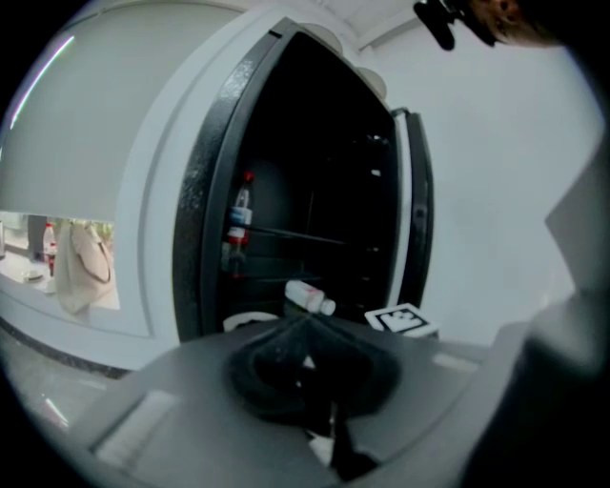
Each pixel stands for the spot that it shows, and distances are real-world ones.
Point x=195, y=329 and point x=404, y=145 are 50.6cm apart.
Point x=412, y=173 has a depth from the camera of 26.7cm.
The direct distance between point x=412, y=173 and point x=250, y=263 works out to 47.7cm.
Of the two, point x=250, y=263 and point x=412, y=249, the one nearest the camera is point x=412, y=249.
Point x=404, y=145 sits 27.9cm from the camera.
